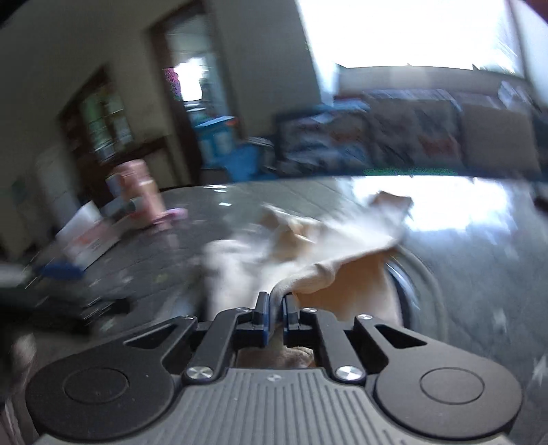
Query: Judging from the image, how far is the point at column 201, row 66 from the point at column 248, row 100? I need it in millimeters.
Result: Looks like 2432 mm.
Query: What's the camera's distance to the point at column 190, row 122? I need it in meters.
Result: 2.457 m.
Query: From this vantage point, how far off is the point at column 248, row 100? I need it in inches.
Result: It's about 74.2 in away.
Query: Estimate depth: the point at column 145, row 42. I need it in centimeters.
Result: 181.2 cm, roughly.
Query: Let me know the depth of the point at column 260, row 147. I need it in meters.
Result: Somewhere near 1.619 m.
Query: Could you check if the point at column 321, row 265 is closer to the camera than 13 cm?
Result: No.
